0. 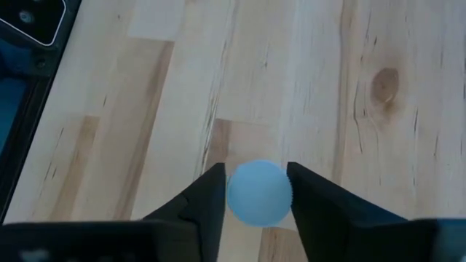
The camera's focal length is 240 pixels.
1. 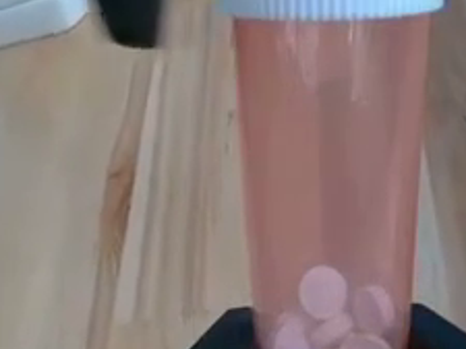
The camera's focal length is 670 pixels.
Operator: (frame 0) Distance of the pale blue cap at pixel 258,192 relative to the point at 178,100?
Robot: Around 10.6 cm, point to point.
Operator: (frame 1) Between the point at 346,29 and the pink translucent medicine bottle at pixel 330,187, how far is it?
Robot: That's roughly 1.9 cm.
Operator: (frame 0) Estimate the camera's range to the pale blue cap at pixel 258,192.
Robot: The pale blue cap at pixel 258,192 sits about 9.2 cm away.
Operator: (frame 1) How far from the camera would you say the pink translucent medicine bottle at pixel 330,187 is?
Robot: Estimated at 8.1 cm.
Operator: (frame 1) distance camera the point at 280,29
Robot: Approximately 7.8 cm.
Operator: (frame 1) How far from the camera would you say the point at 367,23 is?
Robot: Maybe 7.5 cm.
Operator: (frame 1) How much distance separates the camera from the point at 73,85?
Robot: The depth is 38.4 cm.
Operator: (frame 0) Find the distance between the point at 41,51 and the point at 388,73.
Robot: About 25.9 cm, straight-line.
